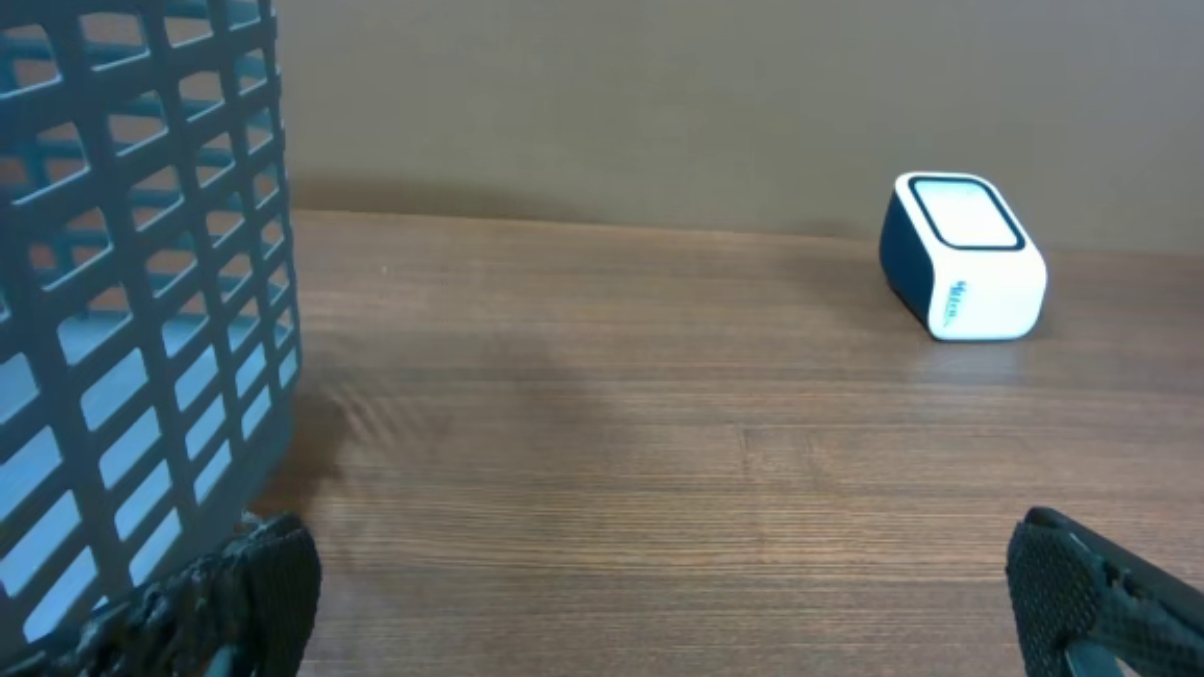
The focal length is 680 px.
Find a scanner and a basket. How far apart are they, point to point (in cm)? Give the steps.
Scanner: at (965, 257), depth ≈ 47.4 cm
Basket: at (126, 246), depth ≈ 18.7 cm
Gap in the image plane ≈ 36.0 cm
Depth gap = 47.4 - 18.7 = 28.7 cm
Distance = sqrt(gap in the image plane^2 + depth gap^2) = sqrt(36.0^2 + 28.7^2) = 46.0 cm
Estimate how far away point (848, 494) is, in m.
0.348
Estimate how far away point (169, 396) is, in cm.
21.8
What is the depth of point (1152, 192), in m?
0.637
